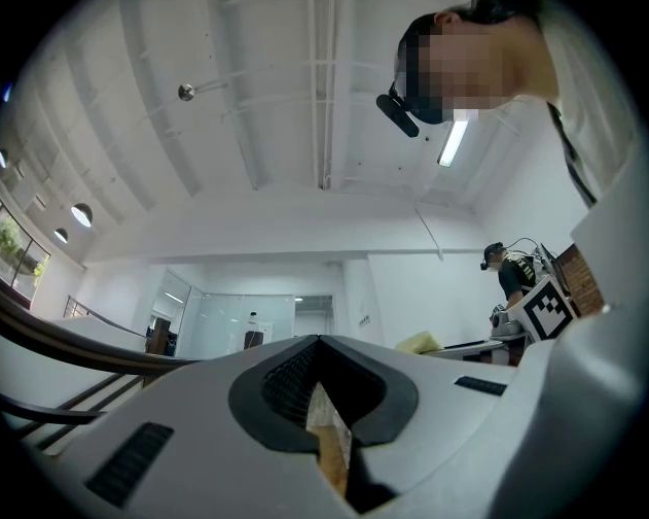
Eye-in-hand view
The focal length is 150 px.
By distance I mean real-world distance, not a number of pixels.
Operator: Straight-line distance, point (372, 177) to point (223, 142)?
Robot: Approximately 2.6 m.
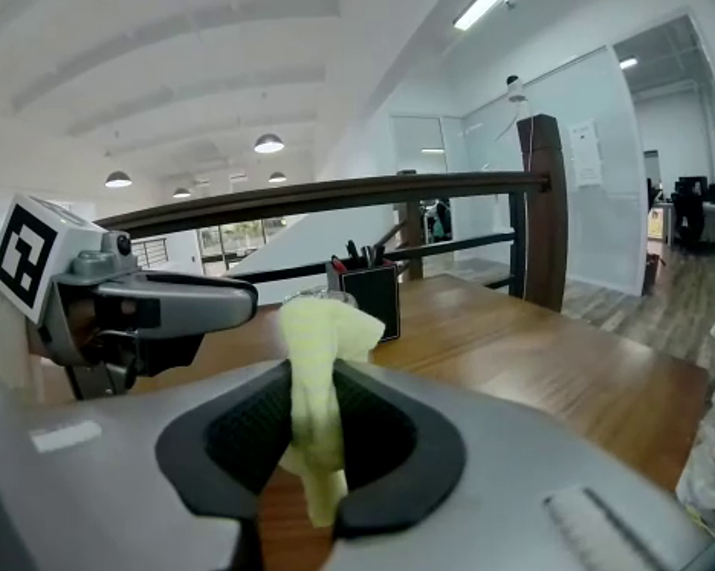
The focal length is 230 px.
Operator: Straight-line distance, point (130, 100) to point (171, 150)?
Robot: Approximately 1.9 m.
